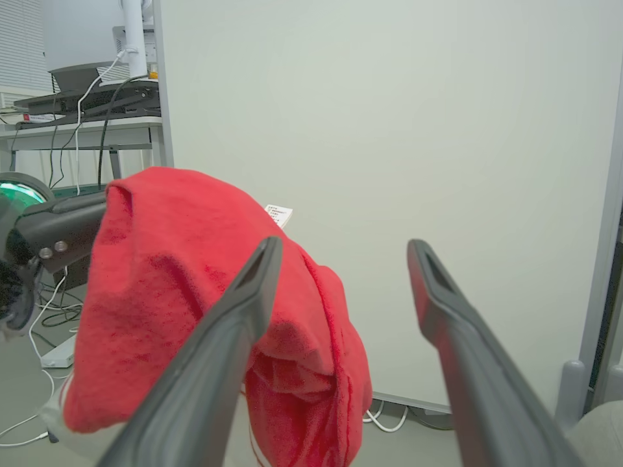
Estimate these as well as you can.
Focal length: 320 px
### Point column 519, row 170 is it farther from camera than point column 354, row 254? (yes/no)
no

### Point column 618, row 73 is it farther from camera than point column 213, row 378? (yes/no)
yes

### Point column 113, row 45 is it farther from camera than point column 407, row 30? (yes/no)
yes

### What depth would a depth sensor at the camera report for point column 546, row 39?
~48.9 cm

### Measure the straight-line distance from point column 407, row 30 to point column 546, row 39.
~24.2 cm

